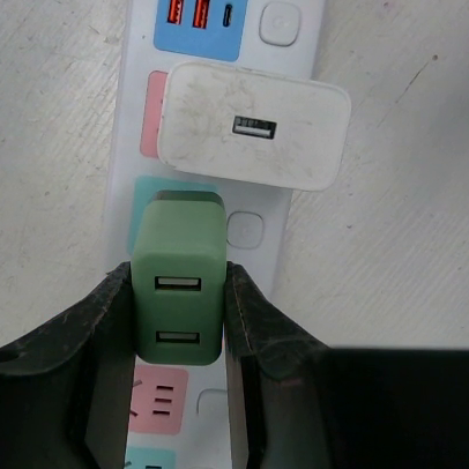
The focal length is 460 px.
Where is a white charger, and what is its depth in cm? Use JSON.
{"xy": [237, 124], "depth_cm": 13.0}
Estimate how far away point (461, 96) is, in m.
0.220
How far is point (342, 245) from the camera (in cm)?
23.1
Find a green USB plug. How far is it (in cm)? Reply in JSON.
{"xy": [178, 262], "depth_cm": 12.0}
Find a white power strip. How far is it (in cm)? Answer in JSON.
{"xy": [243, 5], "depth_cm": 17.5}
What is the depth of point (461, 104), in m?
0.221
